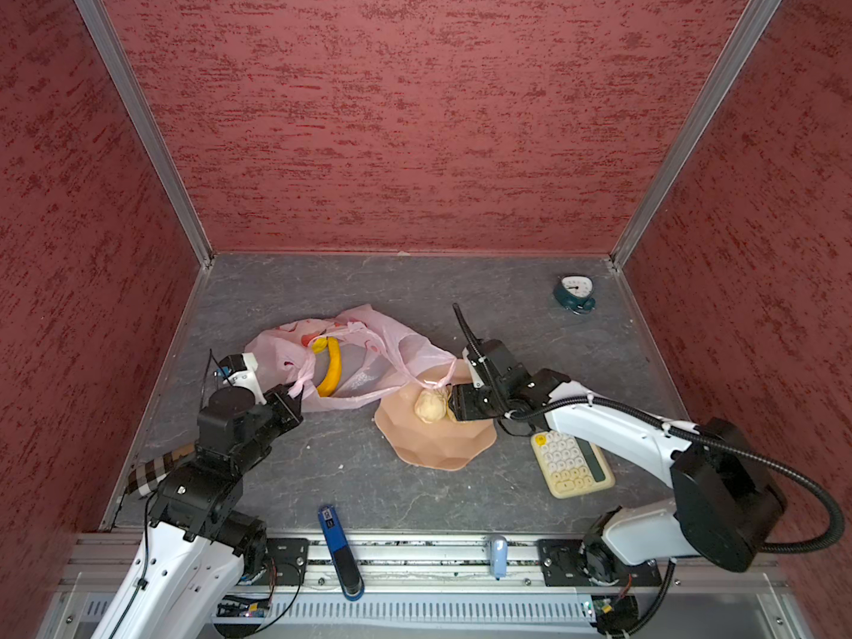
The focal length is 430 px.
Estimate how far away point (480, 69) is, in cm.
86.5
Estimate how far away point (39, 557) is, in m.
0.694
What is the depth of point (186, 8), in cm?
79.1
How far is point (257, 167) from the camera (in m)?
1.050
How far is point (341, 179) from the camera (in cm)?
107.2
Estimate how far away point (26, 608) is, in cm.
67.0
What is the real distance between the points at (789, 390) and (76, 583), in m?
1.257
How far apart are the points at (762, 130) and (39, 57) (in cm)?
124.6
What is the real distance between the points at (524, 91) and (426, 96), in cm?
20.2
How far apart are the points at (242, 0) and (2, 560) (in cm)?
97.0
